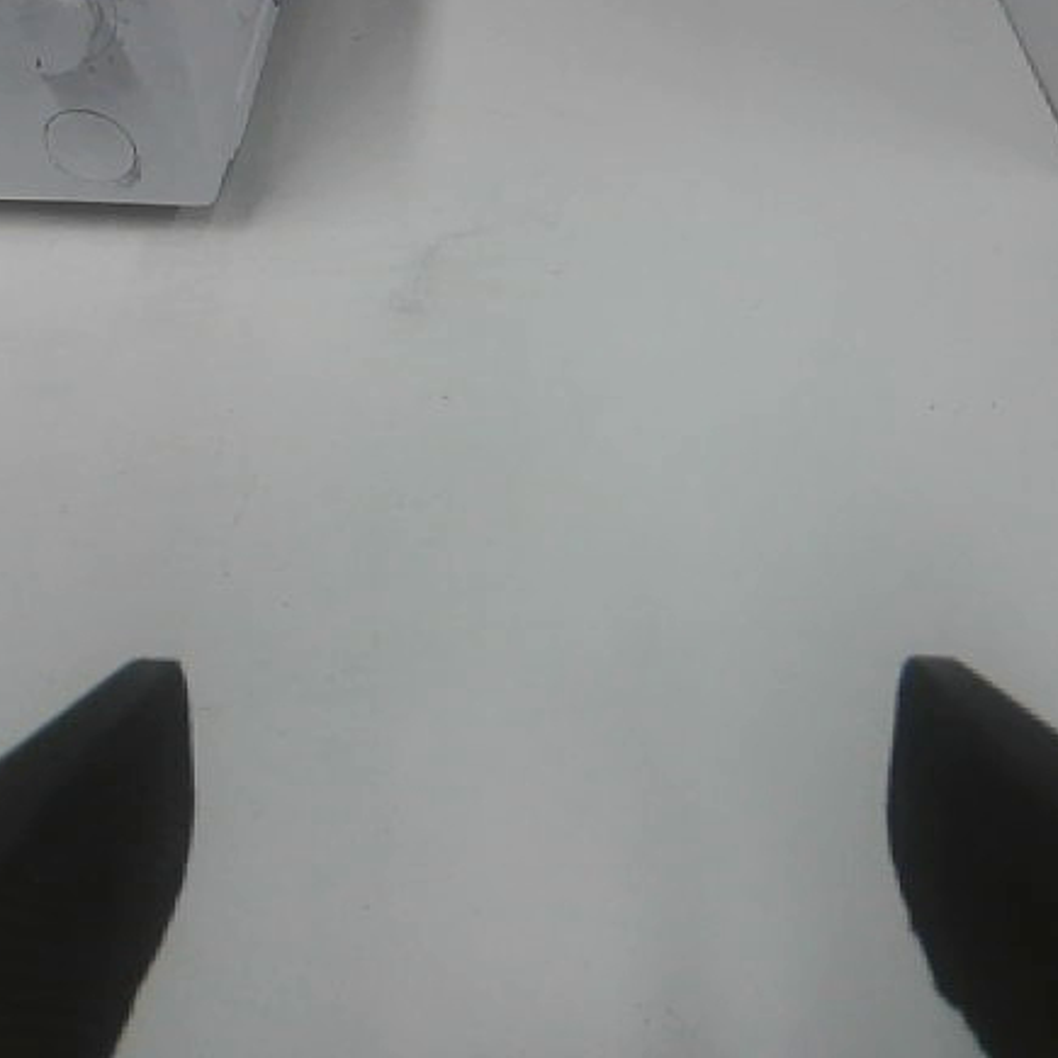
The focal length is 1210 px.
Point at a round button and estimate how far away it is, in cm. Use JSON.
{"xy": [88, 144], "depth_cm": 48.9}
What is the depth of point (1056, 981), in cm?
9.0
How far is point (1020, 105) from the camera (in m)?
0.607
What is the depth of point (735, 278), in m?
0.519
